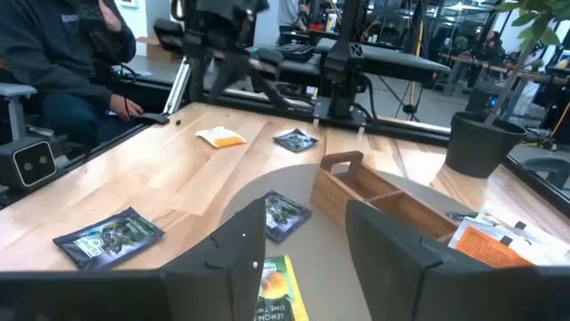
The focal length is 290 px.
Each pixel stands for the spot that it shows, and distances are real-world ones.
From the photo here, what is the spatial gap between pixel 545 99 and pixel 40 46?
4971 millimetres

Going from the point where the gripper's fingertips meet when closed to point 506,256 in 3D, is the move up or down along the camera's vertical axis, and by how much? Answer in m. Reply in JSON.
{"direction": "down", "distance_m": 0.059}

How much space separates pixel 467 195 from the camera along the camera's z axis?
0.471 metres

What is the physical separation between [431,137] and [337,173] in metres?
0.385

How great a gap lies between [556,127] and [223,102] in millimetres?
4406

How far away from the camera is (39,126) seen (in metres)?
1.259

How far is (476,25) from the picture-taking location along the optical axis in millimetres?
4334

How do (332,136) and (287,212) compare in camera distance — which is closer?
(287,212)

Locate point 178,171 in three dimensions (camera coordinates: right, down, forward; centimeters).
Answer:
(-14.9, 1.3, 41.3)

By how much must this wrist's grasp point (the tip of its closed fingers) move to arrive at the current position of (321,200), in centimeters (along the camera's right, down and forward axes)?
(3.9, 3.0, 26.6)

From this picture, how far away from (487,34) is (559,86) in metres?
1.310

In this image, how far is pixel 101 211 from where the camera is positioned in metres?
0.317

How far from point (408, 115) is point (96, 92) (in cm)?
133.5

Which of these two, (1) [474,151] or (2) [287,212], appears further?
(1) [474,151]

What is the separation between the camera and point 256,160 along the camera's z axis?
478 millimetres

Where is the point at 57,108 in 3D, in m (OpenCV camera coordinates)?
(-0.877, -0.210, 1.114)

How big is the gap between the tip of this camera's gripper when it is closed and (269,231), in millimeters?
216

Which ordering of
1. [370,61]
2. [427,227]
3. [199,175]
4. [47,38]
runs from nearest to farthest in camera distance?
1. [427,227]
2. [199,175]
3. [370,61]
4. [47,38]

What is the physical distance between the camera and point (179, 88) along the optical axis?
64.4cm

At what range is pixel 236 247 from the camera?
6.7cm

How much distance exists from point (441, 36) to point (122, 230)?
541.2 cm

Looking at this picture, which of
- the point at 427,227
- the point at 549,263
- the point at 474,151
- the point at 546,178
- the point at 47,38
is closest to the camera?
the point at 549,263

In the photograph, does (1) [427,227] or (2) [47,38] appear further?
(2) [47,38]

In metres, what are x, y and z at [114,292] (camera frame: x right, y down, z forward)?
(-0.020, 0.016, 0.035)

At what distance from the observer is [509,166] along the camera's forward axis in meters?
0.594

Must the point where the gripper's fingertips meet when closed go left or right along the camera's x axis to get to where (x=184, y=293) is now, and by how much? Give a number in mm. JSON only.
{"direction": "left", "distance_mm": 23}

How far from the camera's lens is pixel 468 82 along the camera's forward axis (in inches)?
183.27
